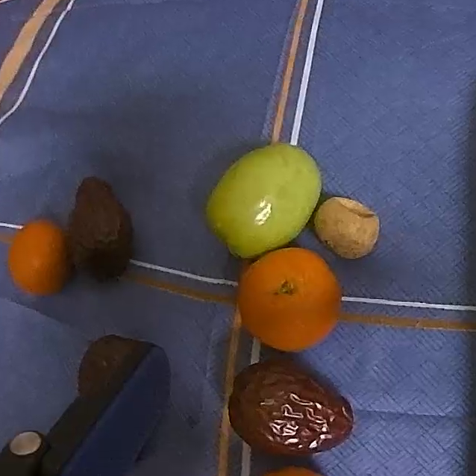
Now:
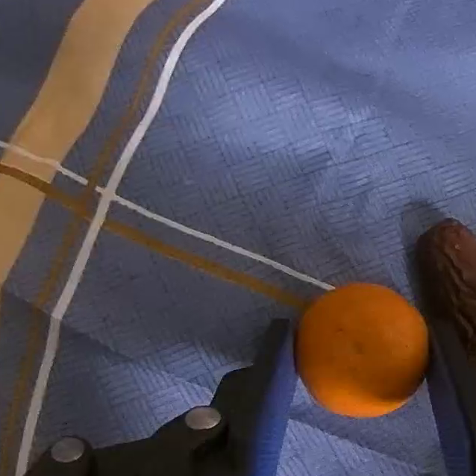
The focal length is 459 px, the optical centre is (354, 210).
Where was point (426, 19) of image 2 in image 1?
[123, 55]
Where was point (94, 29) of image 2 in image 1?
out of view
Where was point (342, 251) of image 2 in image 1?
[54, 212]
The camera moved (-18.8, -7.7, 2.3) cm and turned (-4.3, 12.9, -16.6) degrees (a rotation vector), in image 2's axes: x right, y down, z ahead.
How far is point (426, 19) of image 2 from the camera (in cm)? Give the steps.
Same point in image 1: (123, 55)
Lens distortion: too large to triangulate
Estimated depth ≈ 18.0 cm
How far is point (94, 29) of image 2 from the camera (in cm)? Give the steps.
Same point in image 1: out of view, so can't triangulate
Estimated depth ≈ 13.8 cm
